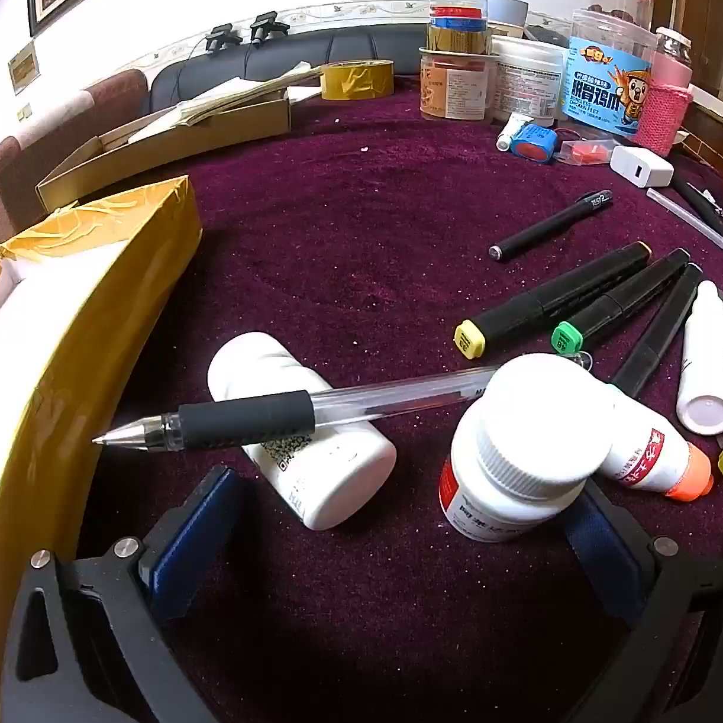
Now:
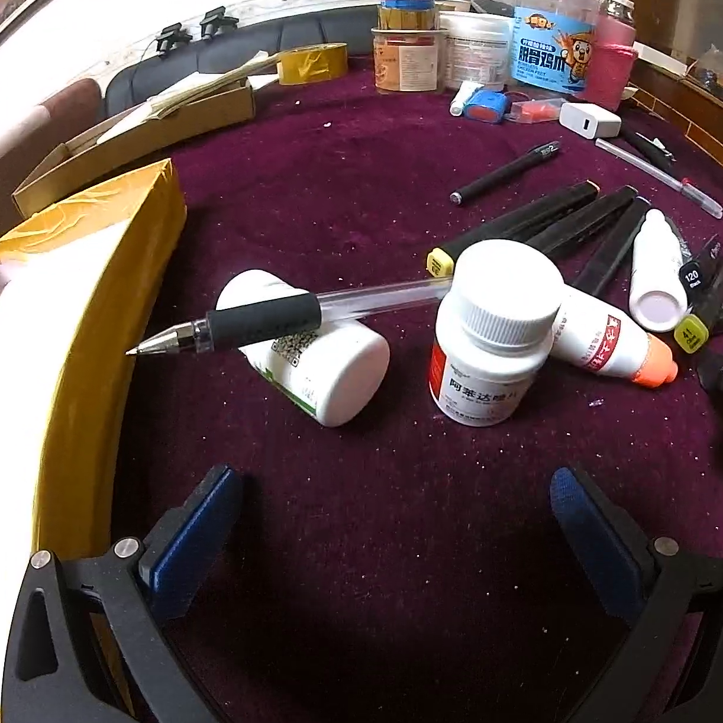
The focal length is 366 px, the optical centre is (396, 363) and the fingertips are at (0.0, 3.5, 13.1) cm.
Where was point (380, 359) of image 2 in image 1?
[382, 467]
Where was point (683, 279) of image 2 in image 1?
out of view
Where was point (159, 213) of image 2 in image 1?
[166, 236]
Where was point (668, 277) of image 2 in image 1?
[722, 375]
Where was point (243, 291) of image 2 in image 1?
[235, 363]
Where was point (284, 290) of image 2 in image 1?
[283, 368]
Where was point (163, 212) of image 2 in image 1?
[171, 234]
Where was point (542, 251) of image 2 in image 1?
[586, 334]
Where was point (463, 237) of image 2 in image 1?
[499, 308]
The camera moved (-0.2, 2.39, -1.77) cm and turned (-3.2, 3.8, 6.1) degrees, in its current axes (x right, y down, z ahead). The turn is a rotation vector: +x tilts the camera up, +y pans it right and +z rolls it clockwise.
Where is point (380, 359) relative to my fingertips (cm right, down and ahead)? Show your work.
Same point in image 1: (382, 467)
Lens distortion: small
Without the rotation = (382, 467) rotated by (3.2, -3.8, -6.1) degrees = (368, 448)
Disparity in y = 448 - 359 = 89 px
Pixels from centre = 448 - 363 = 85 px
Depth = (focal length * move down - pixels from centre * move ahead) / disparity = (366 * 2.39 - 85 * (-1.77)) / 89 = (874.74 - (-150.45)) / 89 = 1025.19 / 89 = 11.5 cm
Right of the camera = (x - centre x) * depth / focal length = (380 - 396) * 11.5 / 366 = -0.5 cm
Down from the camera = (y - centre y) * depth / focal length = (359 - 363) * 11.5 / 366 = -0.1 cm
From the fingertips = (right, down, depth) - fingertips = (-0.5, -0.1, 11.5) - (0.0, 3.5, 13.1) = (-0.5, -3.6, -1.6) cm
Is that point where the fingertips would close? no
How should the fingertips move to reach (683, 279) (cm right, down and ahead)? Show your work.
Same point in image 1: out of view, so can't triangulate
Depth by eye ≈ 12.1 cm
Right of the camera ≈ 12.6 cm
Down from the camera ≈ -3.7 cm
From the fingertips = (right, down, depth) - fingertips = (12.6, -3.7, 12.1) - (0.0, 3.5, 13.1) = (12.6, -7.2, -1.0) cm
Is that point where the fingertips would close? no
